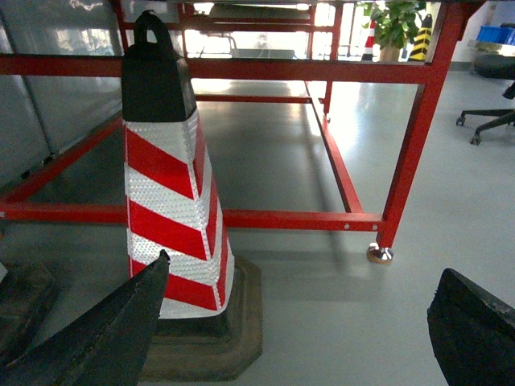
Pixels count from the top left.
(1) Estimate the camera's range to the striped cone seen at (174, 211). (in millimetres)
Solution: 570
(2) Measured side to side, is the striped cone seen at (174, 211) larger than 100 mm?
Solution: Yep
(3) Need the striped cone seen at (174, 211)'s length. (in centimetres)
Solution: 52.3
